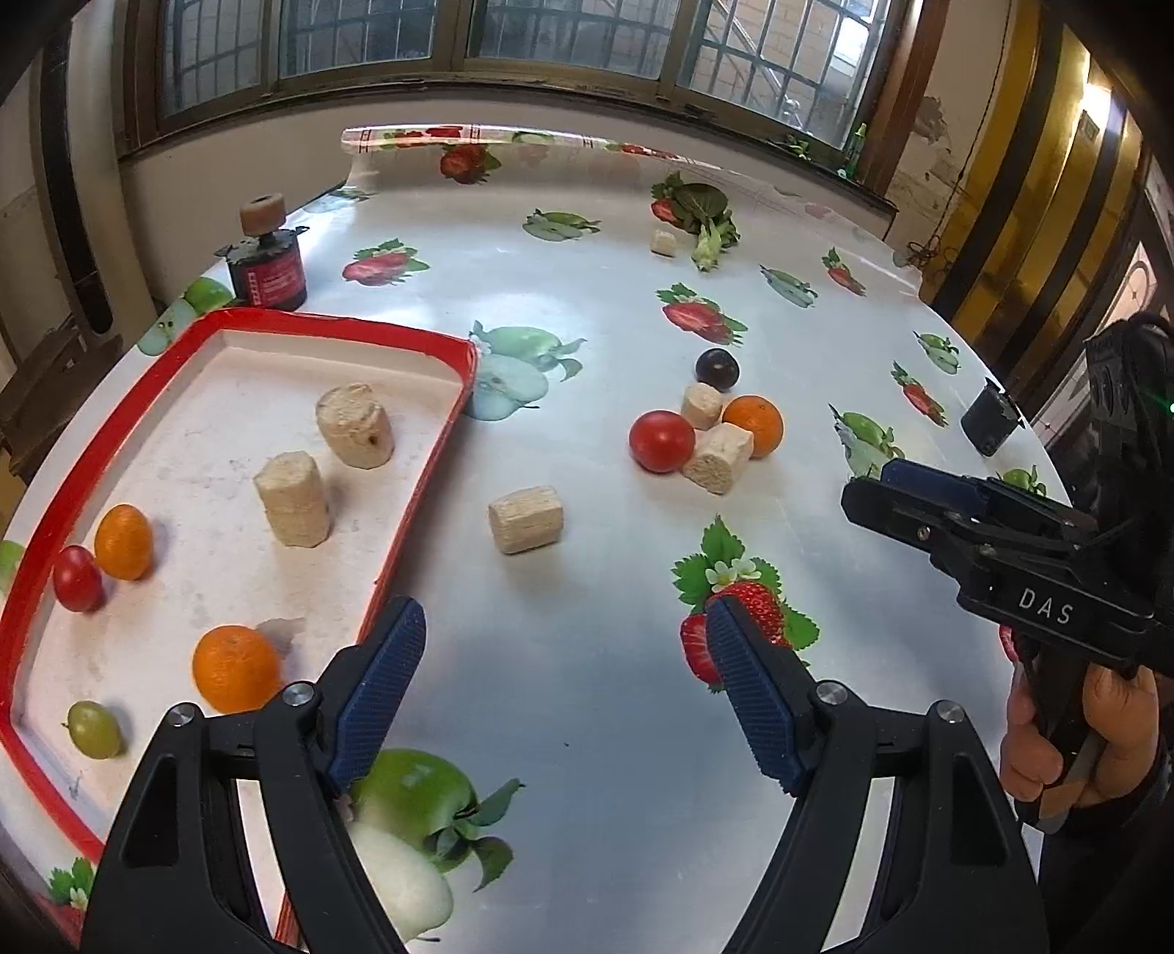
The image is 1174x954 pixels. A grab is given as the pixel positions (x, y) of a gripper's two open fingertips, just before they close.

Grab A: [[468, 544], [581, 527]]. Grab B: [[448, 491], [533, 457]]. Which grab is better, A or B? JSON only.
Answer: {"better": "A", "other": "misses"}

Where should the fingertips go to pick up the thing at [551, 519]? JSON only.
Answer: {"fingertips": [[508, 490], [543, 569]]}

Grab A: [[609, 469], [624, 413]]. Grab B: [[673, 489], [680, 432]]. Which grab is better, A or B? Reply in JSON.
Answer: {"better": "B", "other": "slips"}

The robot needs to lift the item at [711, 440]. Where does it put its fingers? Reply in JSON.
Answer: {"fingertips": [[701, 422], [708, 519]]}

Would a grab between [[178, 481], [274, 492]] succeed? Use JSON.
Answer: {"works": false, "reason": "finger_hits_object"}

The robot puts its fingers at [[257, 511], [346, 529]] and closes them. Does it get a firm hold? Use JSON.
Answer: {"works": true}

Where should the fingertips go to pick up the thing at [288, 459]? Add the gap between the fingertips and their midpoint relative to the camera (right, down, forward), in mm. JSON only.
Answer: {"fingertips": [[253, 544], [351, 484]], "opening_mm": 53, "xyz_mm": [-115, 14, 174]}

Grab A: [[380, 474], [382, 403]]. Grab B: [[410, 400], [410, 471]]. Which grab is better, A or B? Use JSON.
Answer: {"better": "A", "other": "slips"}

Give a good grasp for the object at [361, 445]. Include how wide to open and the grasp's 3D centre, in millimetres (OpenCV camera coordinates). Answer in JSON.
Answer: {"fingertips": [[309, 463], [403, 416]], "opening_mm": 54, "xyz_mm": [-102, -21, 205]}

